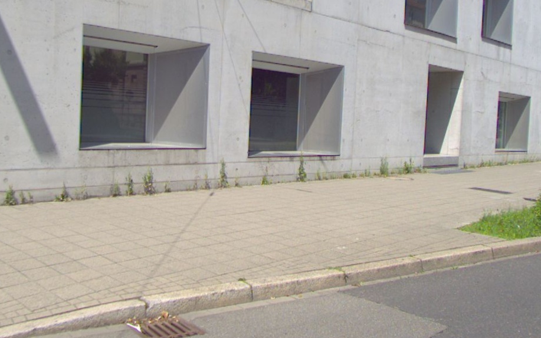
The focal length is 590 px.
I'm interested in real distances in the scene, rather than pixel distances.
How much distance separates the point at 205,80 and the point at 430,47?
8.88 m

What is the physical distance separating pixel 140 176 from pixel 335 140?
5.88 metres

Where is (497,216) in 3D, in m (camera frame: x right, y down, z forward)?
(3.55, 0.71, 9.61)

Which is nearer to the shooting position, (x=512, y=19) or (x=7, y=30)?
(x=7, y=30)

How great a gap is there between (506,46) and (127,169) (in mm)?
16608

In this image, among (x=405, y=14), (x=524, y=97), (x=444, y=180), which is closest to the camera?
(x=444, y=180)

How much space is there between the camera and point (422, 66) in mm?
17147

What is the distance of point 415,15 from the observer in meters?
19.9

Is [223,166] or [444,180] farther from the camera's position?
[444,180]

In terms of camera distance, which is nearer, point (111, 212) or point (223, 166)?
point (111, 212)

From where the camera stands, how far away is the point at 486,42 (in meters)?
20.3

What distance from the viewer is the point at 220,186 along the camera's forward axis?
1147 cm

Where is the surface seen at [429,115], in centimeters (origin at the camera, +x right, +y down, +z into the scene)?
(531, -176, 2013)

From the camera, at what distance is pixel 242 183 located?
11943mm

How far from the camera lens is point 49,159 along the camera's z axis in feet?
28.6

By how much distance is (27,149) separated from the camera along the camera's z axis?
8.44 metres

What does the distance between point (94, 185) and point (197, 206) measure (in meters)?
1.78

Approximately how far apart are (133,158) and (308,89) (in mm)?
5608

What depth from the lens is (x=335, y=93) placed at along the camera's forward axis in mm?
14293

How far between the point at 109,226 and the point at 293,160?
643 cm

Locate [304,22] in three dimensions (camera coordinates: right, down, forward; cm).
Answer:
(76, -314, 1305)

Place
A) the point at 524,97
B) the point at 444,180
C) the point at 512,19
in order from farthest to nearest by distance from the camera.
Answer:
the point at 524,97, the point at 512,19, the point at 444,180

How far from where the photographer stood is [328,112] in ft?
47.0
